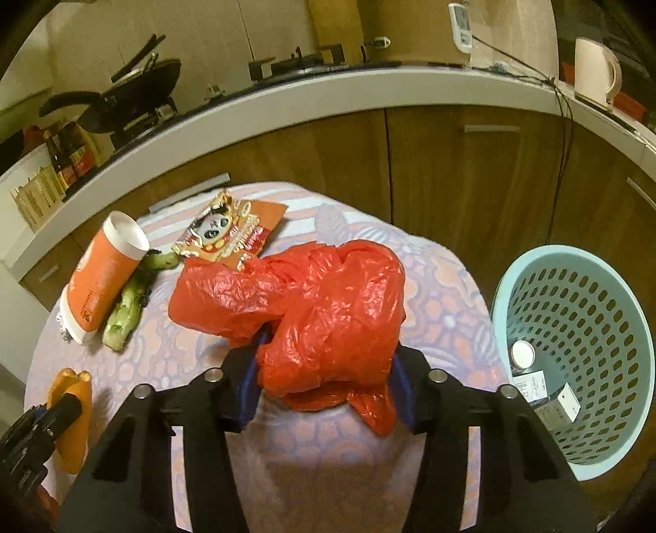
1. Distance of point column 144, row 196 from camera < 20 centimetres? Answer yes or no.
No.
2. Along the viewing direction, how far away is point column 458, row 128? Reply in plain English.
About 31.7 centimetres.
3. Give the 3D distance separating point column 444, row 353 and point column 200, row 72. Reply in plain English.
Best guess: 95.3 centimetres.
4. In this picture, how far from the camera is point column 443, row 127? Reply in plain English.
Its depth is about 31.4 centimetres.
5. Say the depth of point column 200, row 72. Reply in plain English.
About 56.8 centimetres from the camera.
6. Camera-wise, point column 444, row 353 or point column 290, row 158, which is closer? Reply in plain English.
Point column 444, row 353, by the look of it.
